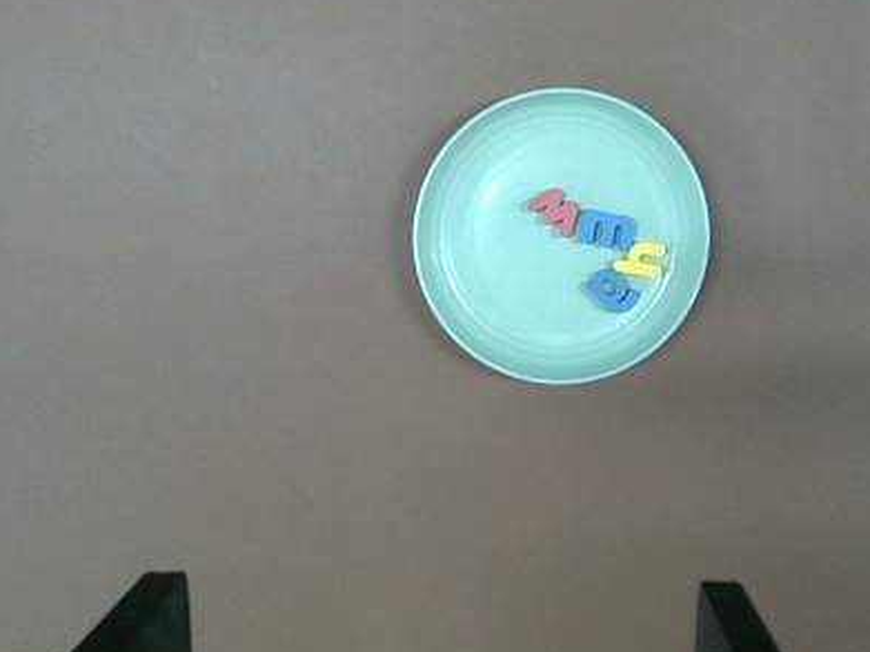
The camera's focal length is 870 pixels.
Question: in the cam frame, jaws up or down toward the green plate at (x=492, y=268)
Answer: up

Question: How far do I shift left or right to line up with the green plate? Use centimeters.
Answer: right 0.5

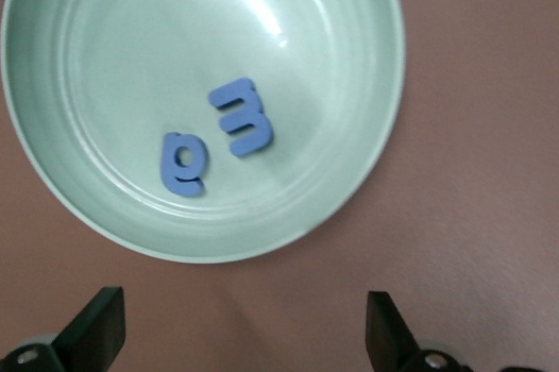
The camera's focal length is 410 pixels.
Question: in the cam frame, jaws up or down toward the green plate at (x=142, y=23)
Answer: up

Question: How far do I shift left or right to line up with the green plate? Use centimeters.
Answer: left 5.9

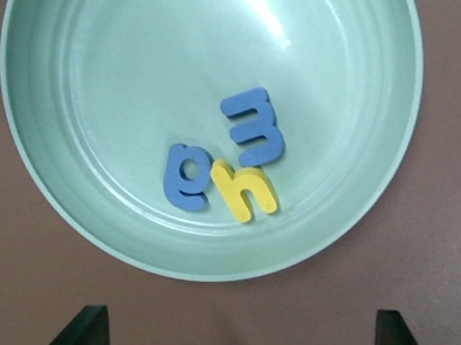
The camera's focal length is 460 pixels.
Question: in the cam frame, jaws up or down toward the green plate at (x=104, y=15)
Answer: up

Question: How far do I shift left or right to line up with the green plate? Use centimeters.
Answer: left 7.6

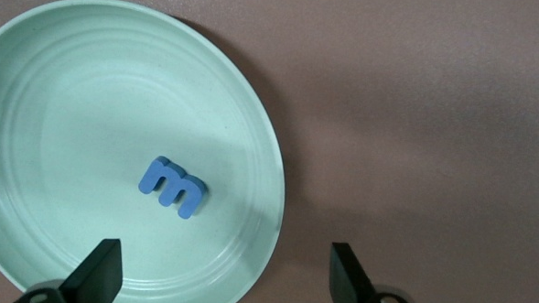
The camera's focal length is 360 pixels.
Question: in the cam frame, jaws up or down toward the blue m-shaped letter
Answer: up

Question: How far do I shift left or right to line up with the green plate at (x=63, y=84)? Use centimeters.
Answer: left 10.1

